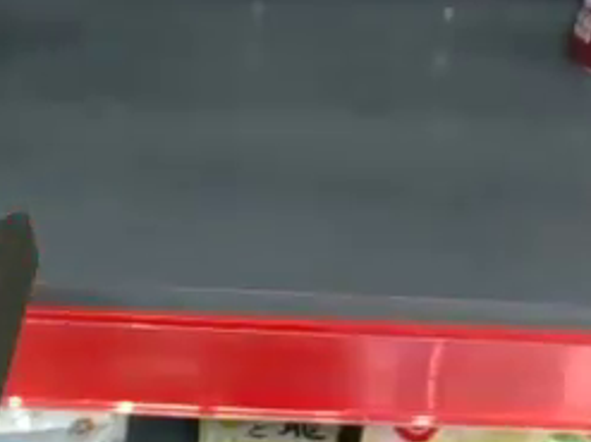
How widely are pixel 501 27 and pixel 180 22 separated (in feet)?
0.640

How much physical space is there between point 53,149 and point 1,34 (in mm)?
135

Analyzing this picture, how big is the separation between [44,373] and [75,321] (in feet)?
0.088

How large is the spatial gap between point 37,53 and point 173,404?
0.789 ft

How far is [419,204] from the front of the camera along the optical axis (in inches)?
13.33

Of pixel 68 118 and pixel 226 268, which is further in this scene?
pixel 68 118

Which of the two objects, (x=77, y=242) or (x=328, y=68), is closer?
(x=77, y=242)

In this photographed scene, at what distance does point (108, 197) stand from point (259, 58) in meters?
0.150

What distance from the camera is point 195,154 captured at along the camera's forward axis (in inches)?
14.30

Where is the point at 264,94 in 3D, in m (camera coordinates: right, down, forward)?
(-0.017, -0.065, 0.412)

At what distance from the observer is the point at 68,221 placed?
1.046 ft

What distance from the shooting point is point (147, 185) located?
342 millimetres

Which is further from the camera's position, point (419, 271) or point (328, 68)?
point (328, 68)

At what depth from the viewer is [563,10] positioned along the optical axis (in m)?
0.509

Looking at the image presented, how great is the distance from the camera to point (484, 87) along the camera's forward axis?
42.7 cm

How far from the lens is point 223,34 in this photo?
46.7 cm

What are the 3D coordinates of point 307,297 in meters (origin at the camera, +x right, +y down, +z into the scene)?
(0.004, 0.029, 0.288)

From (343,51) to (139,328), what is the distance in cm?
23.7

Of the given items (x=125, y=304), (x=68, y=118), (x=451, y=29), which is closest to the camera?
(x=125, y=304)

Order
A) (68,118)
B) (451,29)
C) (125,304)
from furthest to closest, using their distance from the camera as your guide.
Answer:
1. (451,29)
2. (68,118)
3. (125,304)

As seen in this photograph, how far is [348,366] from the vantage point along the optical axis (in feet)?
0.936

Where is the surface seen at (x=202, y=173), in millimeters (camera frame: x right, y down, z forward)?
(-42, -21, 351)

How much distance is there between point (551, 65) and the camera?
450 millimetres
